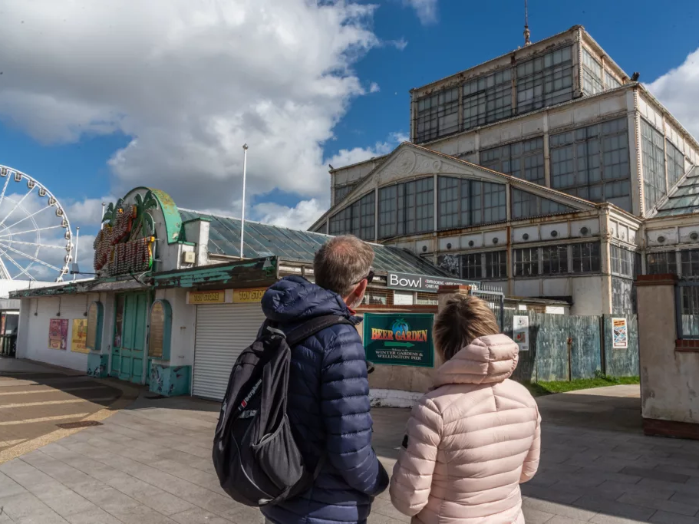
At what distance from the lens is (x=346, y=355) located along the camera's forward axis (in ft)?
7.12

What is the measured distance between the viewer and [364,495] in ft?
7.37

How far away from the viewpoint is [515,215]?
23.2 meters

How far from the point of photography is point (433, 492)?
2.21 metres

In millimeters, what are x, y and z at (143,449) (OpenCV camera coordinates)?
(-3277, 3001, 8198)

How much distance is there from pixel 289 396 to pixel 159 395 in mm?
13677

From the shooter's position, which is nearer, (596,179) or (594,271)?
(594,271)

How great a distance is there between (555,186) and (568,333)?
12524 millimetres

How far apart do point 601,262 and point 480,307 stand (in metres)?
20.0

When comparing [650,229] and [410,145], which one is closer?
[650,229]

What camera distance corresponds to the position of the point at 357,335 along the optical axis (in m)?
2.32

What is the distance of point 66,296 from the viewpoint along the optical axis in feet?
74.4

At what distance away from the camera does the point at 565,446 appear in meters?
7.96

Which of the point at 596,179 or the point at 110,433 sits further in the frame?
the point at 596,179

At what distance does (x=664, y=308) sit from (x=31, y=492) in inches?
384

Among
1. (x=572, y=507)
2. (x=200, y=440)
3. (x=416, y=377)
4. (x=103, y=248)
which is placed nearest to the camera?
(x=572, y=507)

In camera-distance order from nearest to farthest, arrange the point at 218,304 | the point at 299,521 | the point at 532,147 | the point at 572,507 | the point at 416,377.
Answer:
the point at 299,521
the point at 572,507
the point at 416,377
the point at 218,304
the point at 532,147

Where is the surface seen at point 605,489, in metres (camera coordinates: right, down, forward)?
(2.99, 2.65, 5.83)

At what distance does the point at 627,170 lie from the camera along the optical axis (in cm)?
2371

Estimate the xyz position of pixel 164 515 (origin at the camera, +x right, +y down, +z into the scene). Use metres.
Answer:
(-1.93, 2.65, 5.37)

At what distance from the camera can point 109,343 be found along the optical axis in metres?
19.1

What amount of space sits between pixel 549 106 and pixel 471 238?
30.3 ft

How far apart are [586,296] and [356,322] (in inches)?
806
